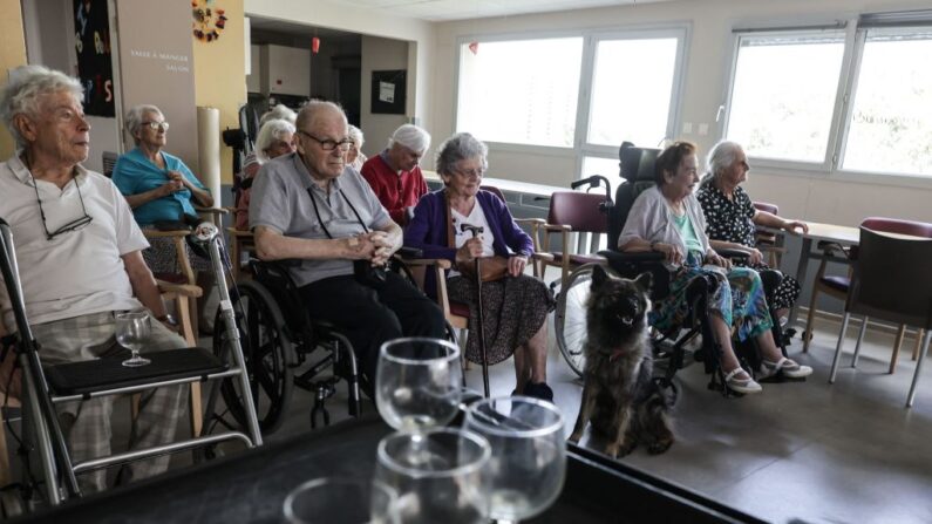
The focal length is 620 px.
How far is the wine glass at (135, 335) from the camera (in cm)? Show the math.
Endpoints: (132, 310), (133, 367)
True span ~ 14.7 cm
Span in the image = sqrt((133 - 132)**2 + (367 - 310)**2) = 57 px
Distance = focal length * true span / span in the image = 620 * 14.7 / 57 = 159.9 cm
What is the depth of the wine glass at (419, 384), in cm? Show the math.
Endpoints: (418, 337), (418, 429)
True span ~ 12.4 cm
Span in the image = 429 - 337 = 92 px
Distance = focal length * true span / span in the image = 620 * 12.4 / 92 = 83.6 cm
